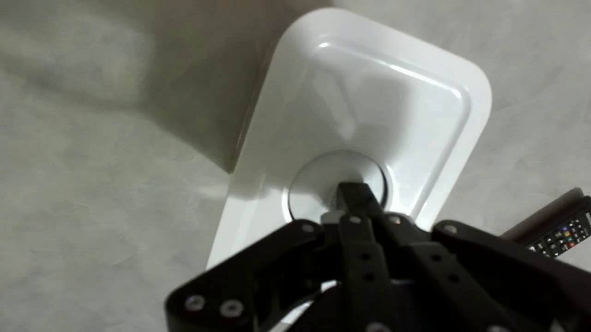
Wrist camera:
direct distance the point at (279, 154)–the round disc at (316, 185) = 0.026 m
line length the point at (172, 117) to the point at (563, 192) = 0.439 m
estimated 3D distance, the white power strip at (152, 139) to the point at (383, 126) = White power strip not visible
